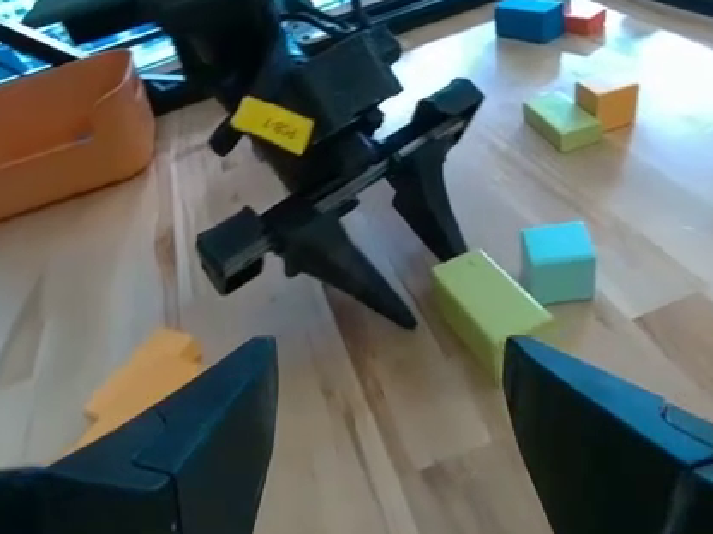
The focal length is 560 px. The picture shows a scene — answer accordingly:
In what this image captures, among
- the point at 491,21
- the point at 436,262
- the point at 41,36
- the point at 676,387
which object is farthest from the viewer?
the point at 491,21

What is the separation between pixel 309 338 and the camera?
30.2 centimetres

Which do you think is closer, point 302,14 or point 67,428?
point 67,428

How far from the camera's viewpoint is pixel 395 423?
0.824ft

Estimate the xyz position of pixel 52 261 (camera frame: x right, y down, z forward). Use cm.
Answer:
(-23.3, -0.5, 41.9)

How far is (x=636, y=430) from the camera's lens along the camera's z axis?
0.222 ft

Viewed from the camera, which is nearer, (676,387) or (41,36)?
(676,387)

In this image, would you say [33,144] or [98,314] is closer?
[98,314]

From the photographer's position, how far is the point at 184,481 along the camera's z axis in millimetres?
61

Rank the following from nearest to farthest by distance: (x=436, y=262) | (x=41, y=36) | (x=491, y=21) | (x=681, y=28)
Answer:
(x=436, y=262), (x=681, y=28), (x=41, y=36), (x=491, y=21)

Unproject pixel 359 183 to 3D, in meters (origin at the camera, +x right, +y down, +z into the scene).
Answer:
(0.001, -0.045, 0.301)

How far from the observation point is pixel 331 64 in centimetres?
24.2

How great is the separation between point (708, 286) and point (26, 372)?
37.7 centimetres

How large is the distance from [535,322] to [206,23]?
0.643 feet

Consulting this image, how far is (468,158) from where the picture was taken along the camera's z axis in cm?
40.4

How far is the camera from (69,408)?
0.299 m

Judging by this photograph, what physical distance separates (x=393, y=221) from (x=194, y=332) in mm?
143

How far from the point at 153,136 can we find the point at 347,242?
318mm

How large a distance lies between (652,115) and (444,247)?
207mm

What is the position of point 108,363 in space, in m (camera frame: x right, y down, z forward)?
(-0.144, 0.056, 0.320)

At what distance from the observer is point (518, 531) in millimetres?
206

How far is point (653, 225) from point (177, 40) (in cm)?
26.8

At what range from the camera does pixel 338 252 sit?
280mm
